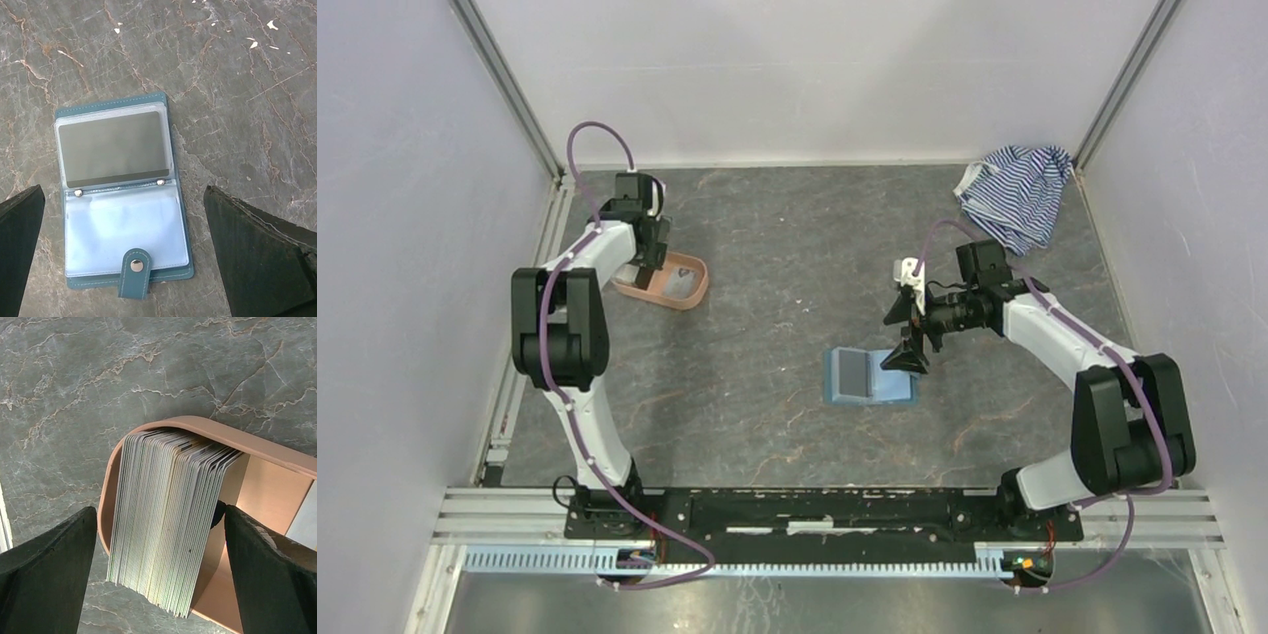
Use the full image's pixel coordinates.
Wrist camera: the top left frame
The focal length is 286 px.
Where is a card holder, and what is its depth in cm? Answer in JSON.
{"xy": [121, 198], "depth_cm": 23.8}
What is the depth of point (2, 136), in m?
0.275
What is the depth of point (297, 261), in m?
0.069
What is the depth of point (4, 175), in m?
0.267
